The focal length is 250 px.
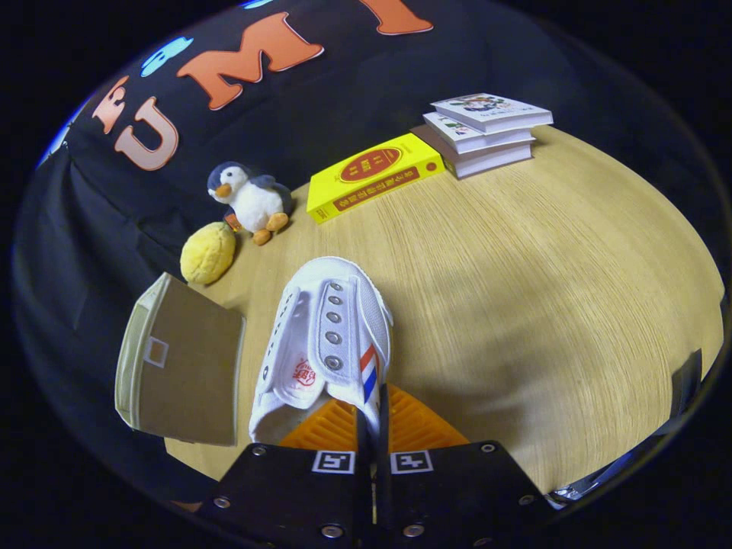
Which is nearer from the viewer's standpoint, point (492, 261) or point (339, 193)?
point (492, 261)

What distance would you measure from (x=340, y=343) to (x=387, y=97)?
2.194ft

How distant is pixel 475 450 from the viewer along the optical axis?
0.059 meters

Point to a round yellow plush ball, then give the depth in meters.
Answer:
(208, 252), 0.488 meters

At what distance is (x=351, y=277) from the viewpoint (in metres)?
0.171

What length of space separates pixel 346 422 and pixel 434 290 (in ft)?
0.658

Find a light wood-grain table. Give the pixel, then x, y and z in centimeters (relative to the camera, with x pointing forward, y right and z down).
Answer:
(547, 304), at (19.8, 17.9, 3.2)

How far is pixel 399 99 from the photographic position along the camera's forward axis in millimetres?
488

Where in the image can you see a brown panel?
[181, 365]

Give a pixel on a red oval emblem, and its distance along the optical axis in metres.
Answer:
(370, 164), 0.442 metres

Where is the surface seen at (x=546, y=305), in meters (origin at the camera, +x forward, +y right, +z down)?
(0.198, 0.177, 0.033)

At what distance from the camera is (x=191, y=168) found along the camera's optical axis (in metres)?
0.626

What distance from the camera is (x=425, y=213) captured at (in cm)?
34.5

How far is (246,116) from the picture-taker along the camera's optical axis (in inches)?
19.62

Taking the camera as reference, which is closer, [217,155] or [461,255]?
[461,255]

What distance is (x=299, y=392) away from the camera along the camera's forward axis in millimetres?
117

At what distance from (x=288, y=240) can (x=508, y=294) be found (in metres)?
0.399

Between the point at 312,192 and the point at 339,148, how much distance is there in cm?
26.2

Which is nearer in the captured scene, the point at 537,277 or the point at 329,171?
the point at 537,277

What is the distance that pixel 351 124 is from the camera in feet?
1.814

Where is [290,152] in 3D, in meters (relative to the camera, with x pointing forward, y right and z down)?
(0.624, -0.221, -0.406)
